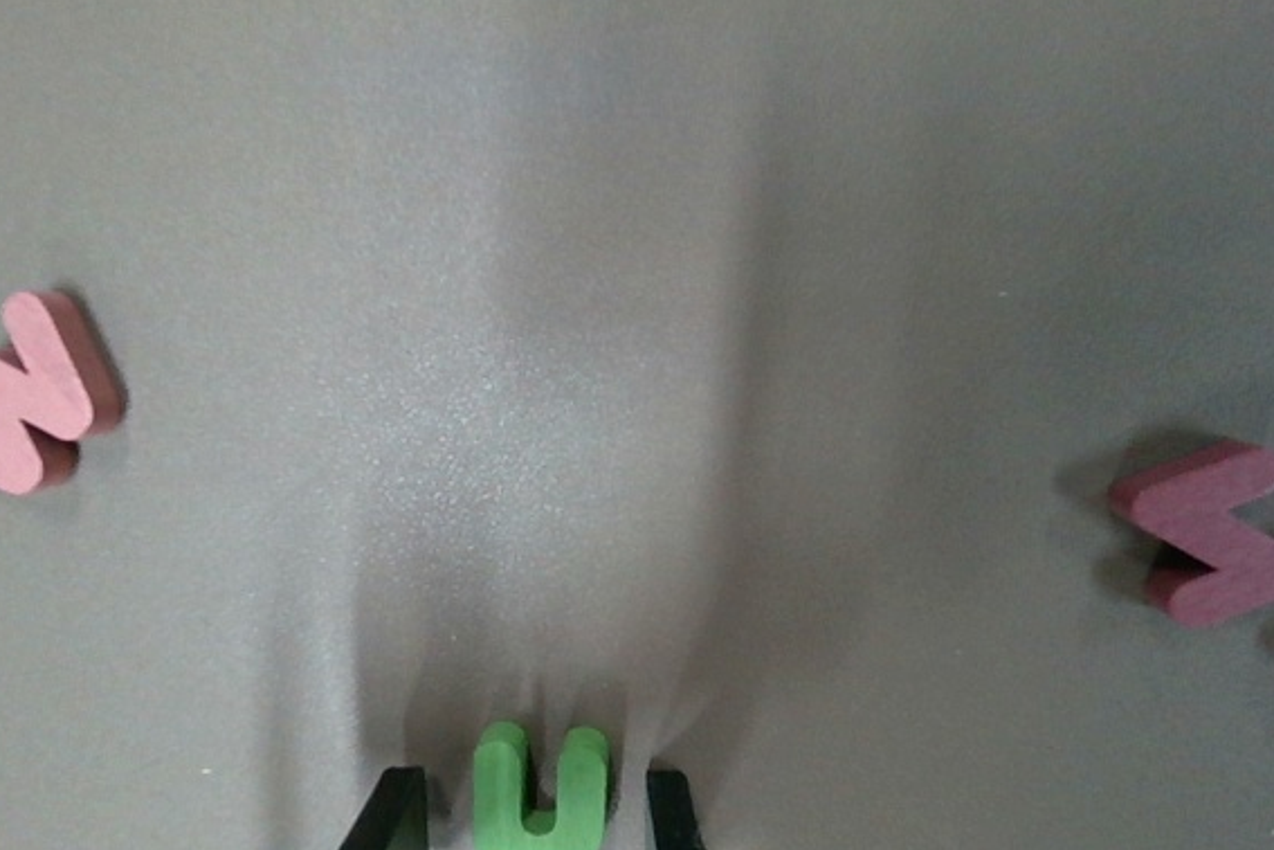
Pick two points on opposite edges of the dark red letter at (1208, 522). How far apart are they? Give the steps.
Physical span: about 2.6 cm
Edges: (1186, 454), (1238, 615)
Span in the image = sqrt((1238 - 1186)^2 + (615 - 454)^2) = 169 px
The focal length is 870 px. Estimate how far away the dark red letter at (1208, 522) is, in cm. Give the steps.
Depth = focal length * physical span / span in the image = 870 * 2.6 / 169 = 13.4 cm
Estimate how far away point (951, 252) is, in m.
0.134
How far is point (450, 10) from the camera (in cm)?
13.5
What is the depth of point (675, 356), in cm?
14.1
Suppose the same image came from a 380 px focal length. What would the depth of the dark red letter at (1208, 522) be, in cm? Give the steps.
Depth = focal length * physical span / span in the image = 380 * 2.6 / 169 = 5.8 cm
